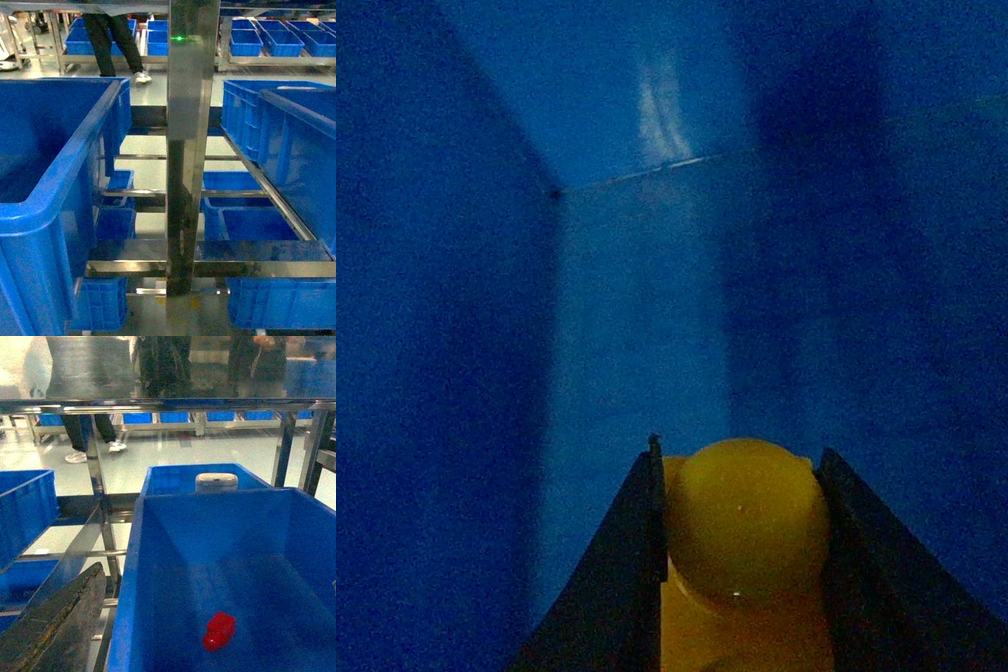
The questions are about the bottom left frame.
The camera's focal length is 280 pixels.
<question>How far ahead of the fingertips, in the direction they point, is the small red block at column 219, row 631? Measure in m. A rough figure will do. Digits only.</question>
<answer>0.20</answer>
